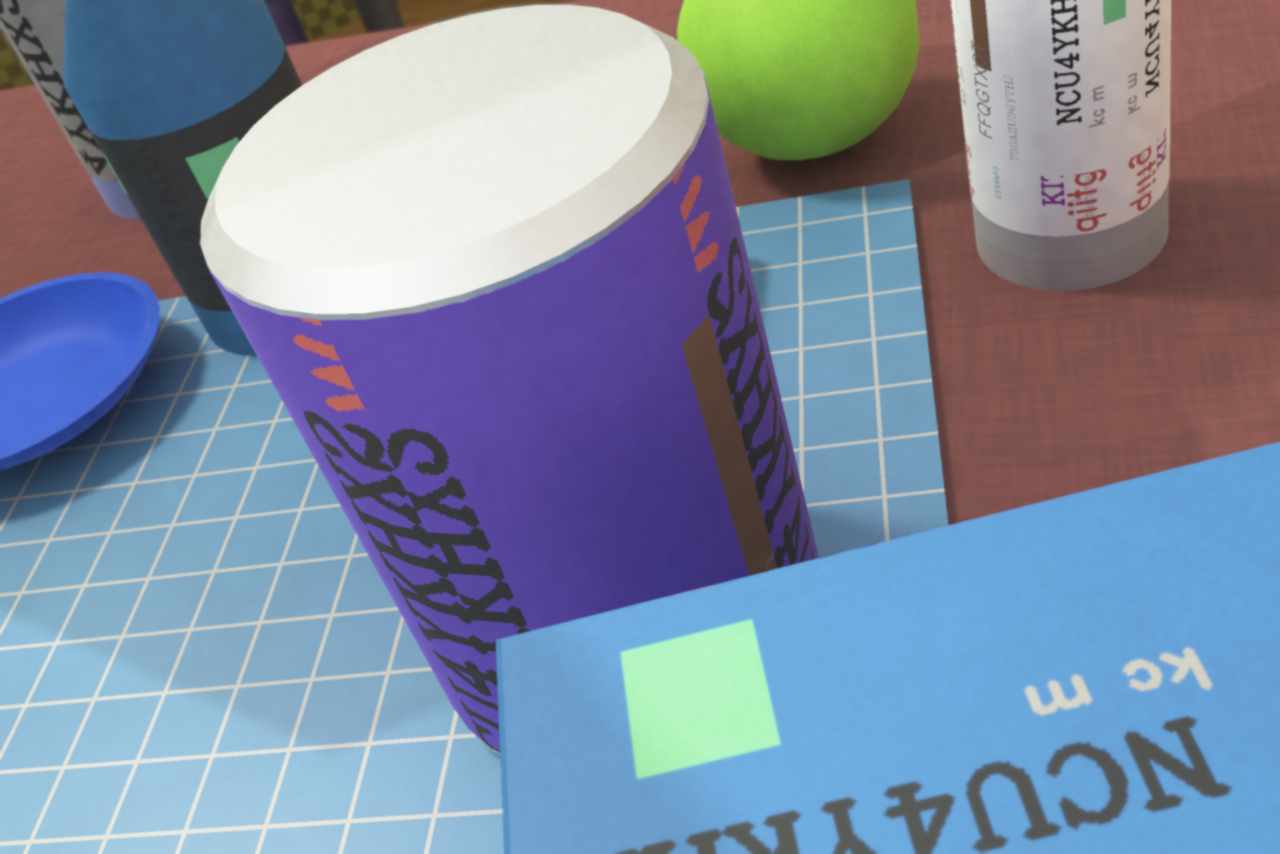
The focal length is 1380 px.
At what distance from the camera does the can at [515, 326] appear?
170 mm

What's the distance to the spot at [626, 232] from the camera position?
171 mm

The spot at [1182, 811] is it farther from camera than the spot at [519, 147]? Return a boolean.
false

What's the depth to the spot at [410, 263]?
166 mm

So how far away from us is the spot at [509, 23] in this picture?
209 mm

